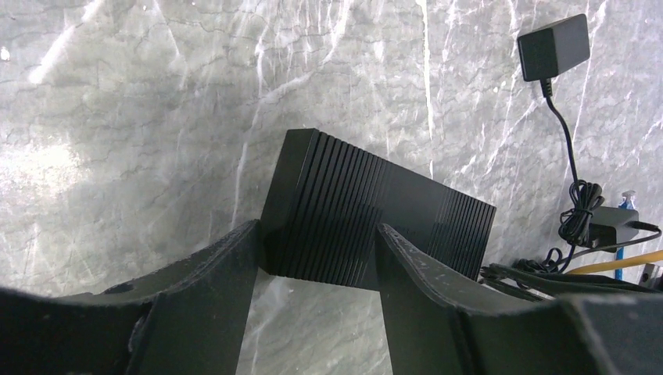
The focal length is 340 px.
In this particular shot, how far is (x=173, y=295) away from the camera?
7.0 cm

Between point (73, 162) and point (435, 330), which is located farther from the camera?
point (73, 162)

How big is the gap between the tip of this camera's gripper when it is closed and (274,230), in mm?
19

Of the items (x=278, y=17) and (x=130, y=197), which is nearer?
(x=130, y=197)

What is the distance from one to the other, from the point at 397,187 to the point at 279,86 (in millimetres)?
77

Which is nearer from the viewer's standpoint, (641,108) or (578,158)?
(578,158)

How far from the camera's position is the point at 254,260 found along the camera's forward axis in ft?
0.46

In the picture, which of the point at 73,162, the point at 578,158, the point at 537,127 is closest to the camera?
the point at 73,162

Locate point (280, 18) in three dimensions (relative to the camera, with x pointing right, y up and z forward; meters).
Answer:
(-0.024, 0.082, 0.160)

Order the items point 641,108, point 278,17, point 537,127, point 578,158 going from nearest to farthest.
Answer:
point 278,17 < point 537,127 < point 578,158 < point 641,108

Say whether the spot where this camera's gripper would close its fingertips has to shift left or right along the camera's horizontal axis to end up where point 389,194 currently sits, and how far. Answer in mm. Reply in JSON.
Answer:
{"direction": "right", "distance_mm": 36}

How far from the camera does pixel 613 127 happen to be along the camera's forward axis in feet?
1.15

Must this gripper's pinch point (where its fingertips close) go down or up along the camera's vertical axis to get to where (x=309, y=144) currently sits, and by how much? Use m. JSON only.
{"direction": "up", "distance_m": 0.037}

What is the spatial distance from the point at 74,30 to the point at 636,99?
501 mm

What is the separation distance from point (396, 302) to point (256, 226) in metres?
0.07

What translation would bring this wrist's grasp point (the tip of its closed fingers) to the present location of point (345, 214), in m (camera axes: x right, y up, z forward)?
(0.013, 0.006, 0.009)

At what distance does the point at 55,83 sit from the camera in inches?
4.76

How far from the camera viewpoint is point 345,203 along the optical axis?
15.7cm

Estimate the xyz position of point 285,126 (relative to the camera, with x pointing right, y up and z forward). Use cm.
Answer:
(-2.2, 3.1, 16.7)

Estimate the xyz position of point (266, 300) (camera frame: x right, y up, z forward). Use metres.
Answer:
(-0.032, -0.056, 0.171)

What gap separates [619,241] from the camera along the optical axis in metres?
0.30

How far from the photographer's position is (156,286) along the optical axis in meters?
0.08

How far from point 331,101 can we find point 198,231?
0.09m

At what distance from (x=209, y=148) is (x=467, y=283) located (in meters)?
0.12

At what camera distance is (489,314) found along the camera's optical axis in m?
0.04

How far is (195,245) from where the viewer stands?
15.1 centimetres

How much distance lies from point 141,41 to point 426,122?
16.0 cm
